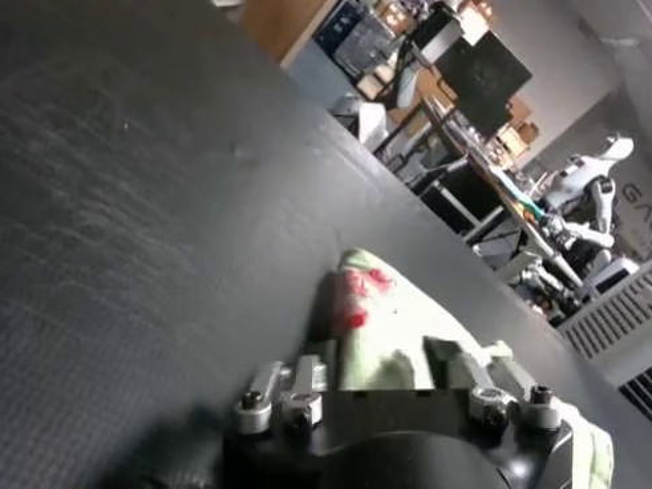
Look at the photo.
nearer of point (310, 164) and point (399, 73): Point (310, 164).
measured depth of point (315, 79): 444.9 cm.
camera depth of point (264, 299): 22.7 cm.
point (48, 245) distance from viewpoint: 16.1 cm.
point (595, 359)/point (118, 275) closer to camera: Point (118, 275).
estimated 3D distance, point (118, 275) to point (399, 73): 373.6 cm.
